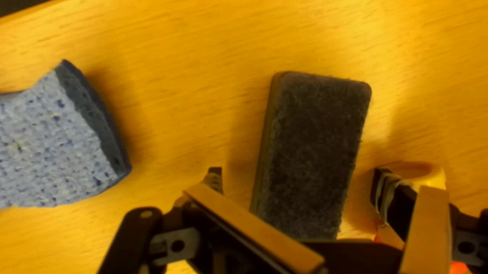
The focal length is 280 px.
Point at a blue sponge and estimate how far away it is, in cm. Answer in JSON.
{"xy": [49, 148], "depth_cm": 14.3}
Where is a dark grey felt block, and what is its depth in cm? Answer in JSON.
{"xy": [316, 144], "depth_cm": 14.7}
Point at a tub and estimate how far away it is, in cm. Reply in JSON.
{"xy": [435, 176], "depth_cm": 16.0}
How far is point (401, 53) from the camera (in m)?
0.171
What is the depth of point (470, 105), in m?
0.185
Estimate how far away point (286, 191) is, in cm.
15.3
